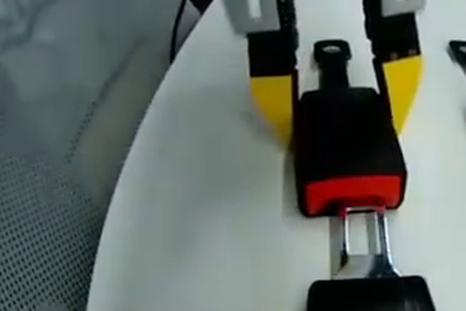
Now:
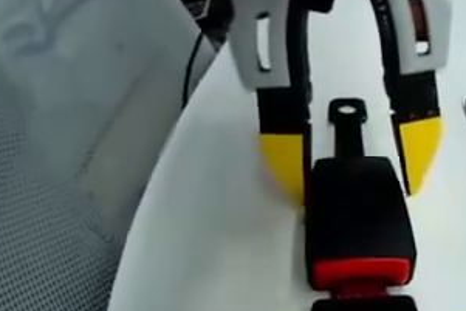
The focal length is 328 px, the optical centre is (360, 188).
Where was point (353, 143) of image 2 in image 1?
[338, 77]
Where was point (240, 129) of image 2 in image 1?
[228, 75]
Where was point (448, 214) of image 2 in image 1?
[436, 140]
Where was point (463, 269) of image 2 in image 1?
[456, 191]
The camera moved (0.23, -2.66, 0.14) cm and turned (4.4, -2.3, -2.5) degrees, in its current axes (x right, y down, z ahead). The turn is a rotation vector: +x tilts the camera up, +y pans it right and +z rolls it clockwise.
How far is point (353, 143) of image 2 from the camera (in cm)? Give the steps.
Same point in image 1: (338, 77)
Lens distortion: too large to triangulate
Depth ≈ 20.6 cm
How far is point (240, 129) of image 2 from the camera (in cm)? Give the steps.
Same point in image 1: (228, 75)
Lens distortion: too large to triangulate
Depth ≈ 22.4 cm
